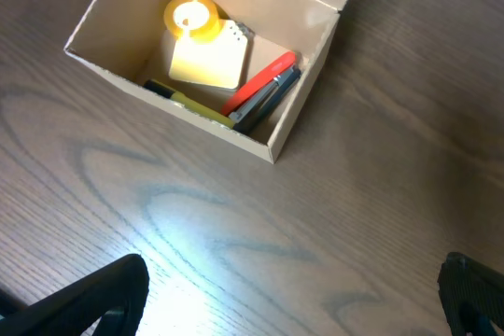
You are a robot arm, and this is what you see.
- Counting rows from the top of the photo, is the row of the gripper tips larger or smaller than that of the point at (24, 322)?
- smaller
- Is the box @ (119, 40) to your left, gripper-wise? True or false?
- true
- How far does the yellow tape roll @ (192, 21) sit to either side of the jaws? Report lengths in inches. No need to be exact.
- 4 in left
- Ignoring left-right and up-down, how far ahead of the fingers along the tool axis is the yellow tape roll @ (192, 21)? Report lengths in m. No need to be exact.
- 0.29 m
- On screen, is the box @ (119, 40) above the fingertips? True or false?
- true
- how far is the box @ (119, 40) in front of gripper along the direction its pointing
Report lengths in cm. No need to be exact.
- 25 cm
